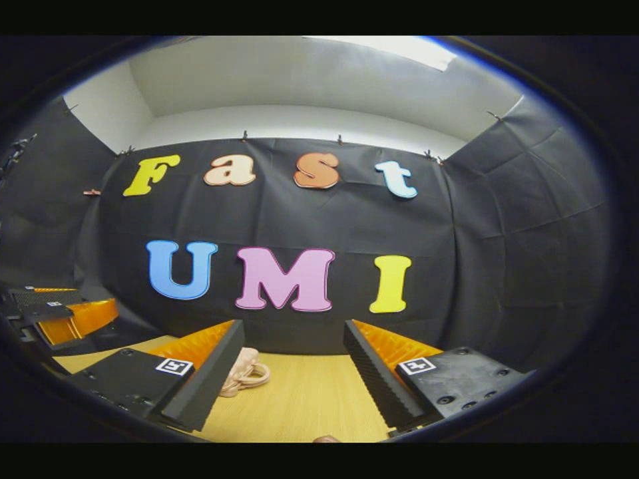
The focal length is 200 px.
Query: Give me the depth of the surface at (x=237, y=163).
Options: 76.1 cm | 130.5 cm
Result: 76.1 cm
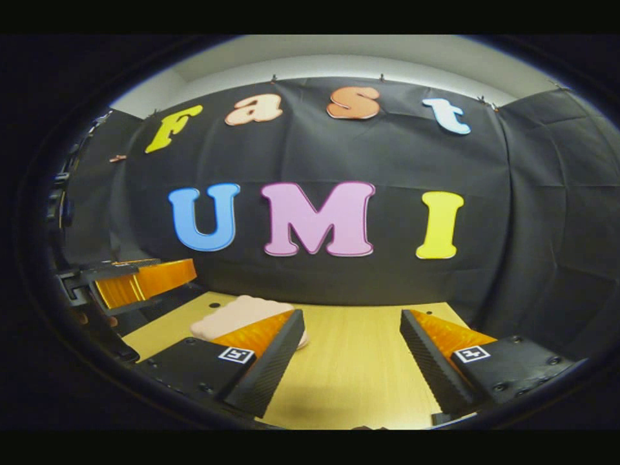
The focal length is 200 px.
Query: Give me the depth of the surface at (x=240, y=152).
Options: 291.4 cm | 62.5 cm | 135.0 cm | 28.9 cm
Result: 62.5 cm
